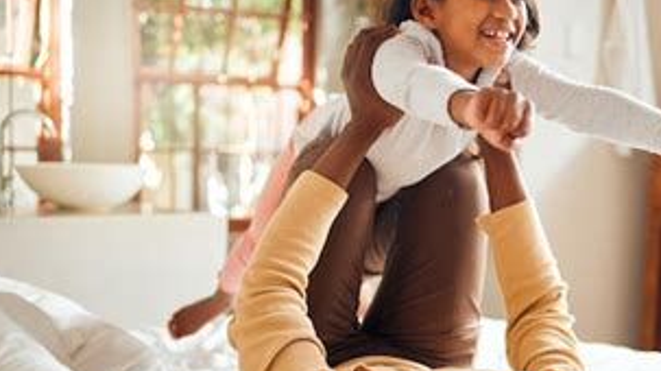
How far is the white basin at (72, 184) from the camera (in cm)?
314.5
